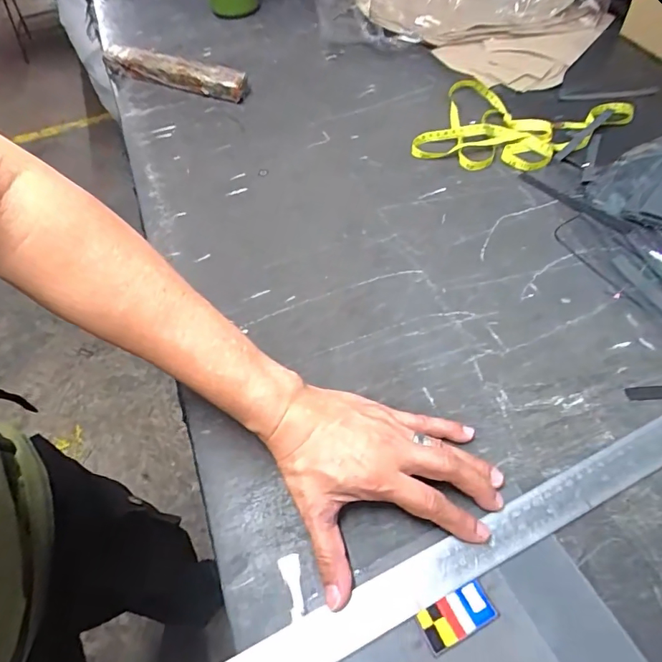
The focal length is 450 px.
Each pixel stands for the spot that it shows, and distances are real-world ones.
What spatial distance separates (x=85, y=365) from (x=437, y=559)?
148.3 cm

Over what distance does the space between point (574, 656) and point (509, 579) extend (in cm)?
5.3

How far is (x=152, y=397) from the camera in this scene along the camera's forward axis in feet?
4.559

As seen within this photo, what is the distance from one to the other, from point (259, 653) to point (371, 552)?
3.78 inches

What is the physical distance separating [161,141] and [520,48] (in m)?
0.635

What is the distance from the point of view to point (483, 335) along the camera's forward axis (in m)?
0.421

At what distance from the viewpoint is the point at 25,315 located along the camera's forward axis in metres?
1.599

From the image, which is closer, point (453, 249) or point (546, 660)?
point (546, 660)

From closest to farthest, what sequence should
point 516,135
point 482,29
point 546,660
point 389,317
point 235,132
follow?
point 546,660 → point 389,317 → point 516,135 → point 235,132 → point 482,29

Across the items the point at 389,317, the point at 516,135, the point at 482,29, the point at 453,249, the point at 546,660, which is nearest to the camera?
the point at 546,660

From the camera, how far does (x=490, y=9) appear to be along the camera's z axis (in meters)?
0.783

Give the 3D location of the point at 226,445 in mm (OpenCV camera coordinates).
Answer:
(-87, 96, 372)

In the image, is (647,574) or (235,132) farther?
(235,132)

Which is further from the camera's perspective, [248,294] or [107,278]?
[248,294]

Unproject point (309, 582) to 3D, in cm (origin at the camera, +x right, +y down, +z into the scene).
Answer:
(-1.5, 17.6, 31.3)

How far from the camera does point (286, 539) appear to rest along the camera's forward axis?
1.082 ft

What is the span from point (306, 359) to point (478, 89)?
52.0 centimetres

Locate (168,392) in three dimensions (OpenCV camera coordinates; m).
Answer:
(-0.509, 0.191, 1.393)

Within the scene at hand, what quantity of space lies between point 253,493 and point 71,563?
12.35 inches

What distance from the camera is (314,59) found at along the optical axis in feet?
2.544

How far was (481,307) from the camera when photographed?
438 millimetres

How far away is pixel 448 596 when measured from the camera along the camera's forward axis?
300 millimetres

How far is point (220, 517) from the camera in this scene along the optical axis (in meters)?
0.340
